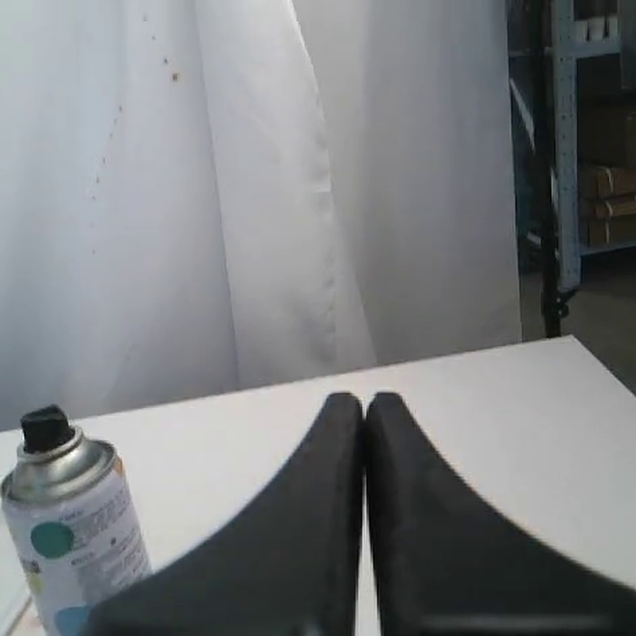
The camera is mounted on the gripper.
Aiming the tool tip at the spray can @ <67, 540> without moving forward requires 144 mm to the left and 159 mm down.
